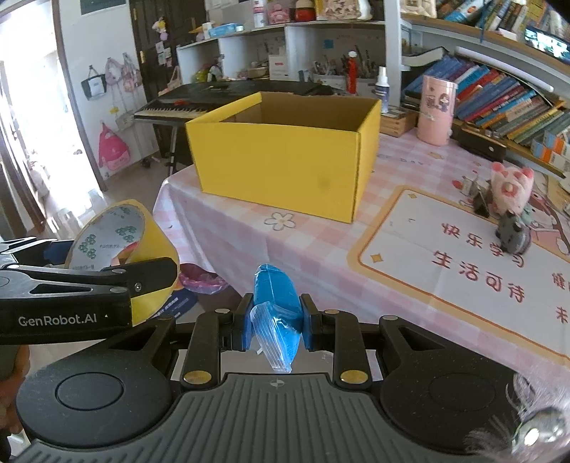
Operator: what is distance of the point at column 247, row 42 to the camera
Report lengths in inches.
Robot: about 41 in
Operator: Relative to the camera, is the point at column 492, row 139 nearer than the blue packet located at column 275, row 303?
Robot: no
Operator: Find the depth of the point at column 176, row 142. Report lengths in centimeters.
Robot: about 130 cm
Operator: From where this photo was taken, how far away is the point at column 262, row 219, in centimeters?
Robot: about 34 cm
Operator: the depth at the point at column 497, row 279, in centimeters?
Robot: about 23 cm
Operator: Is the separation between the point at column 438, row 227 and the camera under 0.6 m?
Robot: yes
